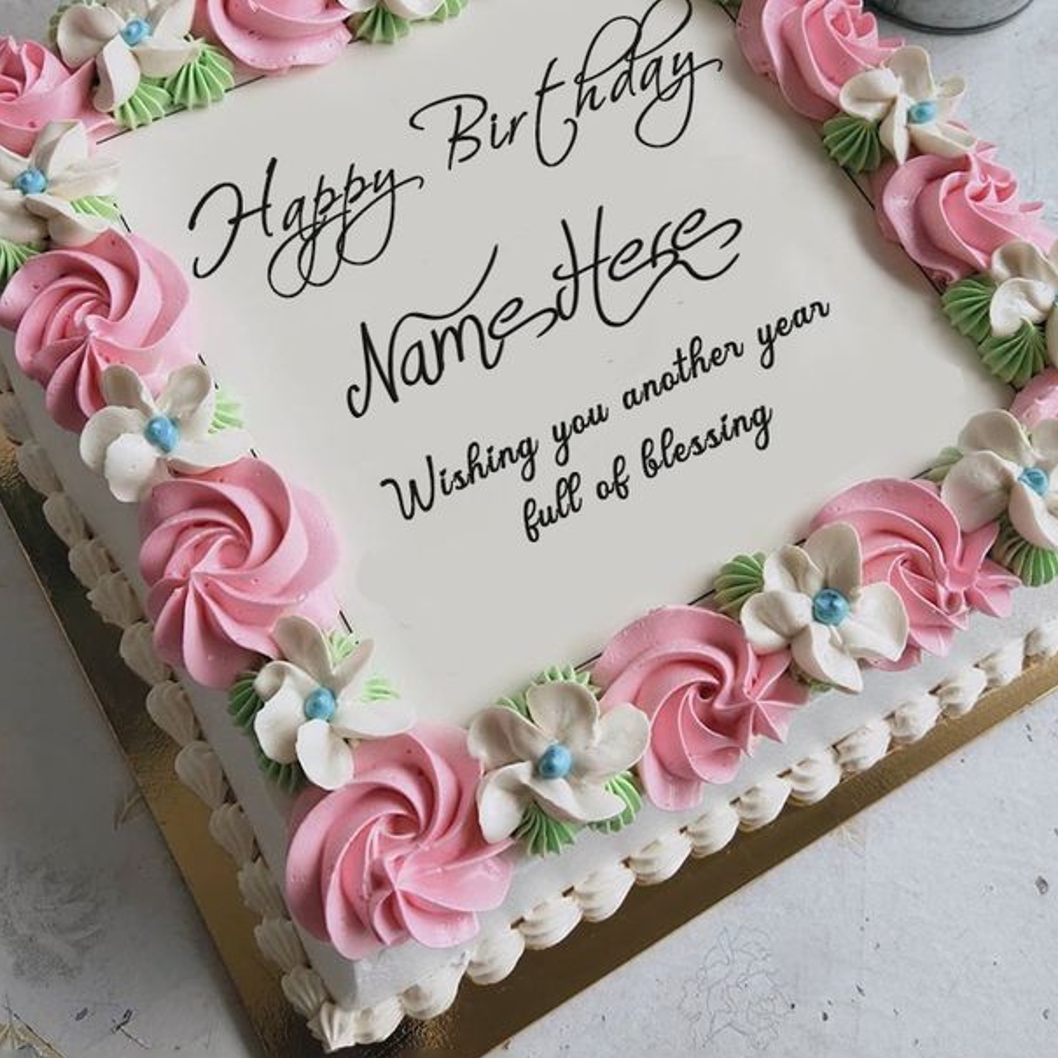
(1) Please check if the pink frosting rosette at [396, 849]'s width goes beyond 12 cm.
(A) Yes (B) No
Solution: B
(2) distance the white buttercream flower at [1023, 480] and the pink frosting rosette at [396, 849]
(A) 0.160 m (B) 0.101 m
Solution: A
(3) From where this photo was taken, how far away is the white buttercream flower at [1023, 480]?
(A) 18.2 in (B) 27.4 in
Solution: A
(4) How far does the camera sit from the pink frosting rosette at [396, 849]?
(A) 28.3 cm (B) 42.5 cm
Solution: B
